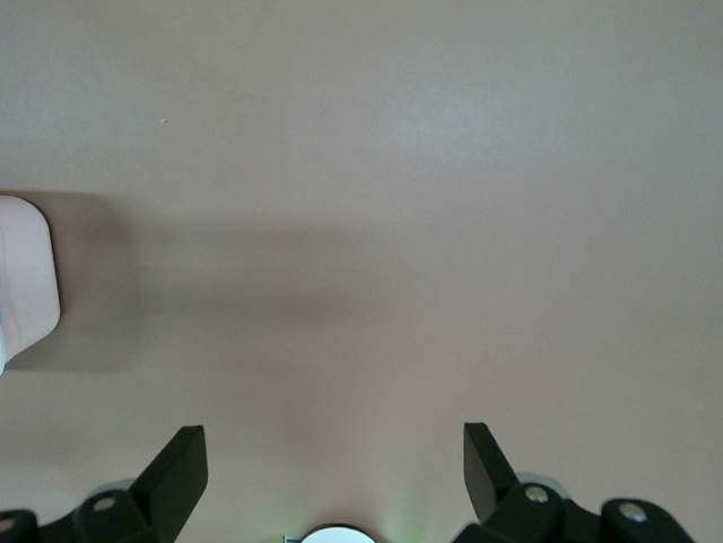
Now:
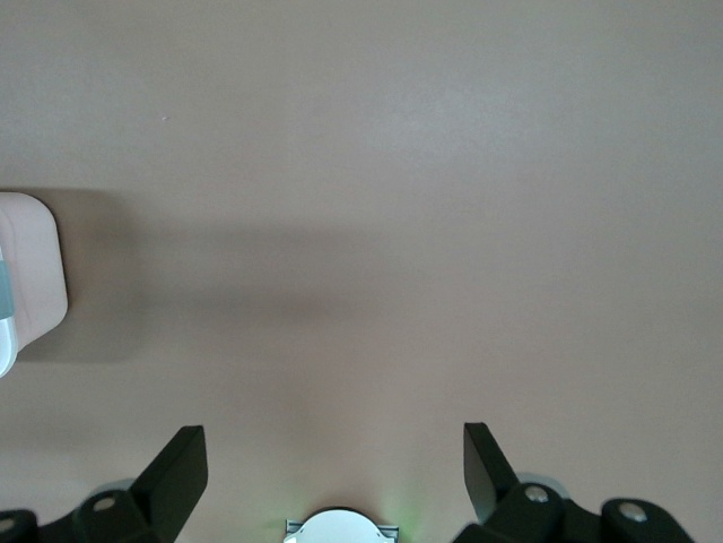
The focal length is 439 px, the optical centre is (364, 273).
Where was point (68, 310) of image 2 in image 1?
[60, 318]
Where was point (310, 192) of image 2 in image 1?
[313, 199]
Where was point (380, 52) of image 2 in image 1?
[388, 55]
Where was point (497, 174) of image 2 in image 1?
[508, 183]
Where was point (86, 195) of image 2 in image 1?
[80, 198]
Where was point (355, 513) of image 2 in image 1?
[355, 530]
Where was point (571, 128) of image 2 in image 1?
[584, 136]
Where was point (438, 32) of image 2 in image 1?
[449, 34]
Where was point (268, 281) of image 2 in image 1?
[268, 290]
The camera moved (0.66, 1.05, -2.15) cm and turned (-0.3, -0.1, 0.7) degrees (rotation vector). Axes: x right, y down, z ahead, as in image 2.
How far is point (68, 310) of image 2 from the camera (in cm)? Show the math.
Match in image 1: (60, 318)
Lens distortion: small
Corrected for the turn = (60, 318) rotated by (0.3, 0.1, -0.7) degrees = (62, 319)
Shift in y = 319 - 310 = 9 px, too small to triangulate
Estimated depth ≈ 63.4 cm
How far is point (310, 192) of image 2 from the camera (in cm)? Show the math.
Match in image 1: (313, 199)
Lens distortion: small
Corrected for the turn = (313, 199) rotated by (0.3, 0.1, -0.7) degrees = (313, 197)
Shift in y = 197 - 192 = 5 px, too small to triangulate
Estimated depth ≈ 58.3 cm
